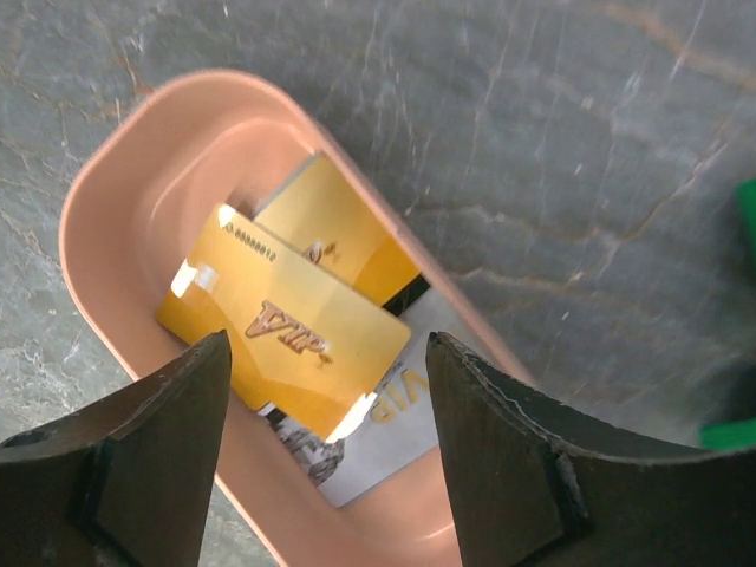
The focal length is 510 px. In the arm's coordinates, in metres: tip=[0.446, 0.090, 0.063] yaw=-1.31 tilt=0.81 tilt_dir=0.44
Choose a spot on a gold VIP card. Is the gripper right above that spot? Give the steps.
Gold VIP card: at (319, 341)
Spot straight below the gripper: (345, 323)
Gap right in the picture ≈ -0.010 m
Gap up in the picture ≈ -0.007 m
Picture right, in the arm's axes = (cos(yaw), sin(yaw)) = (cos(-1.31), sin(-1.31)) = (0.258, -0.966)
Picture up, in the arm's axes = (-sin(yaw), cos(yaw)) = (0.966, 0.258)
Move = gap right × picture right + gap up × picture up = -0.010 × (0.258, -0.966) + (-0.007) × (0.966, 0.258) = (-0.009, 0.008) m
Goal = tip + move = (0.446, 0.090) + (-0.009, 0.008) = (0.437, 0.098) m
Length of the move = √((-0.009)² + 0.008²) = 0.012 m
Lined up (within 0.02 m)? 0.012 < 0.02, so yes
